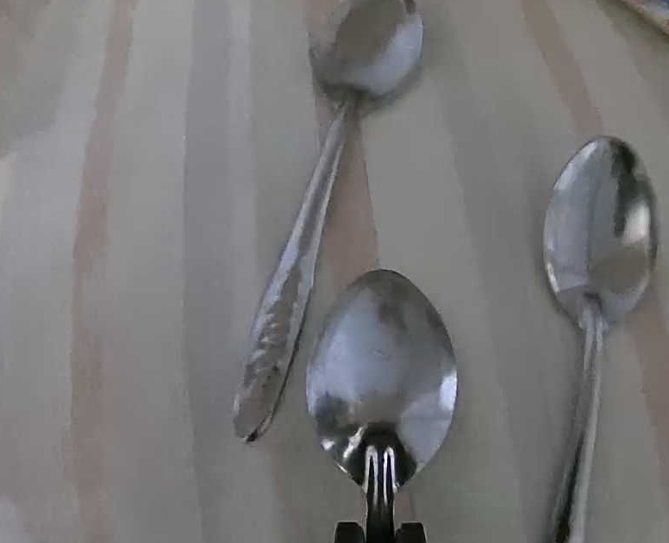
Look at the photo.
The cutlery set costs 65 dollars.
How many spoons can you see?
Three spoons
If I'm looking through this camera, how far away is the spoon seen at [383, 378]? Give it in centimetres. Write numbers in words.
Thirteen centimetres
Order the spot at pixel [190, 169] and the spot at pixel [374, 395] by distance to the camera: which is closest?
The spot at pixel [374, 395]
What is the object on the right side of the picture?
A metal spoon
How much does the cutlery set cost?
65 dollars
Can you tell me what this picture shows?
Three shiny metal spoons are on a pale surface with soft grey and pinkish stripes, one of them at the bottom centre by the gripper.
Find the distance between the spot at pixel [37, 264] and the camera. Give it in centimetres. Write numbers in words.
Seventeen centimetres
